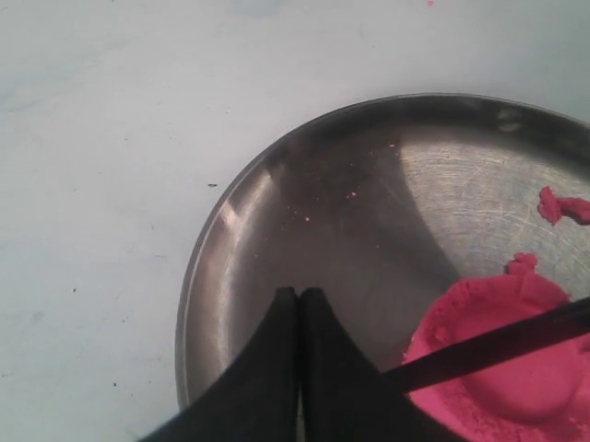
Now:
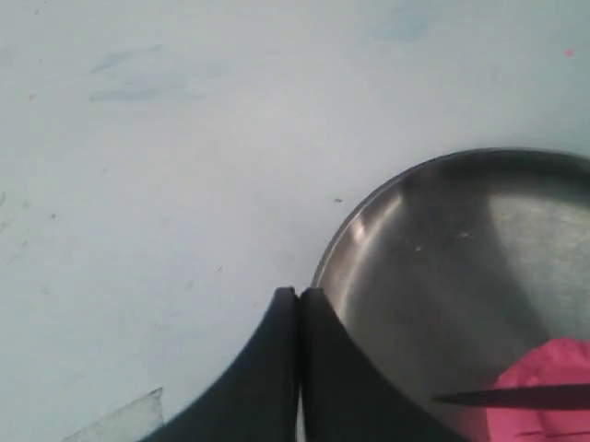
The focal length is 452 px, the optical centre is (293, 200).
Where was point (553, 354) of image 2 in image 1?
[458, 298]
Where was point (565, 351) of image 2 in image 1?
[466, 293]
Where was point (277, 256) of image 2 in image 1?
[145, 262]
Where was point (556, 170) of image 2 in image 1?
[433, 112]
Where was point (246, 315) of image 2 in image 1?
[112, 339]
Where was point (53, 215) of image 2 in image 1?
out of view
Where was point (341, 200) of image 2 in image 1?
[215, 184]
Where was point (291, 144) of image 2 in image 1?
[152, 134]
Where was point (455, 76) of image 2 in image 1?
[323, 39]
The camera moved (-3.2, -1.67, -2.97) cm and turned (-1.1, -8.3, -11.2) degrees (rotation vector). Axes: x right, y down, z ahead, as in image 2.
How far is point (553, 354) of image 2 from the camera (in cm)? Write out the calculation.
Match in image 1: (458, 298)
Lens distortion: small
With the camera's turn undone = (458, 298) rotated by (1.1, 8.3, 11.2) degrees = (512, 333)
Shift in x = 512 − 553 = -41 px
Pixels from centre = 512 − 293 = 219 px
Depth = (focal length × move right − pixels from centre × move ahead) ÷ shift = (452 × (-3.2) − 219 × (-2.97)) ÷ (-41) = (-1446.4 − (-650.43)) ÷ (-41) = -795.97 ÷ (-41) = 19.4 cm
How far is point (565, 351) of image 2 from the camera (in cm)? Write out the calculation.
Match in image 1: (466, 293)
Lens distortion: small
With the camera's turn undone = (466, 293) rotated by (1.1, 8.3, 11.2) degrees = (522, 330)
Shift in x = 522 − 565 = -43 px
Pixels from centre = 522 − 293 = 229 px
Depth = (focal length × move right − pixels from centre × move ahead) ÷ shift = (452 × (-3.2) − 229 × (-2.97)) ÷ (-43) = (-1446.4 − (-680.13)) ÷ (-43) = -766.27 ÷ (-43) = 17.8 cm
